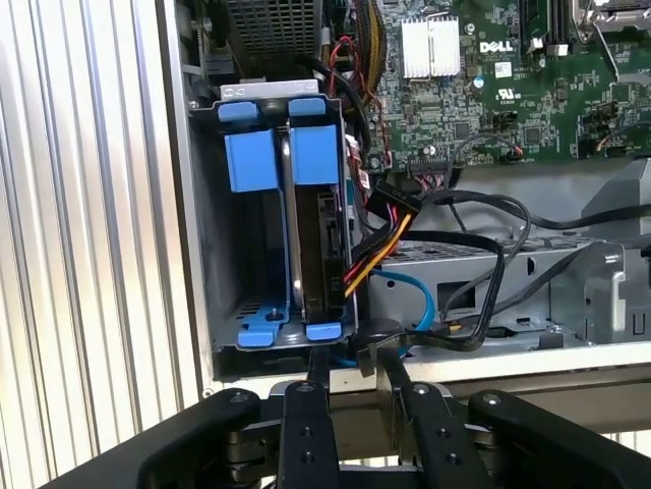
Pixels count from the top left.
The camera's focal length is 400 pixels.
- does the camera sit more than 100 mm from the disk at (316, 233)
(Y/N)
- Y
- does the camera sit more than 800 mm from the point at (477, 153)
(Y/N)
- N
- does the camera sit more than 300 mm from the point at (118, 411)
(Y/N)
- Y
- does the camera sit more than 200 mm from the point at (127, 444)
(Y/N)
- N
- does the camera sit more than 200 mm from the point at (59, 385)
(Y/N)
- Y
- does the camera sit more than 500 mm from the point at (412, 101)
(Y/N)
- N
